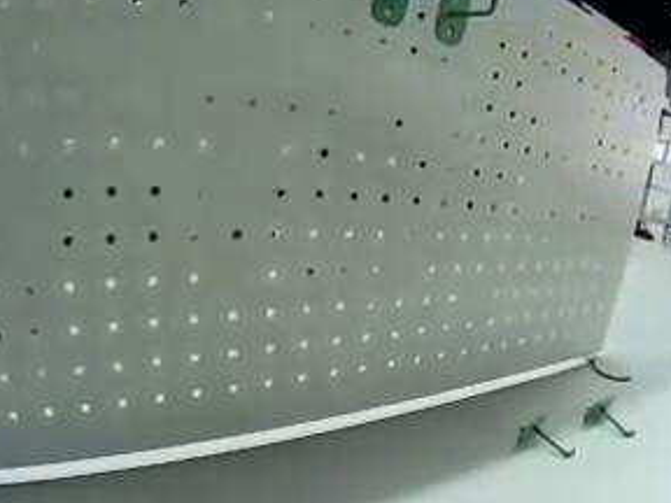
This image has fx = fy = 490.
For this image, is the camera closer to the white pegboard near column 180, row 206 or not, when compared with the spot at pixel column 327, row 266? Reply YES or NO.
YES
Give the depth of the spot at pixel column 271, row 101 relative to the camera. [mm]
Roughly 283 millimetres.
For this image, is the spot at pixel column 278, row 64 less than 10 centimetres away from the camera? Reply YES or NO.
NO
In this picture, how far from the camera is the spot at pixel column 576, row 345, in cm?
It's 50.6 centimetres away.
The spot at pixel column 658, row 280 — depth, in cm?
About 102.8 centimetres.
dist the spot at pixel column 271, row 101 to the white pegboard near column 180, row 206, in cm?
About 7.9 centimetres apart.
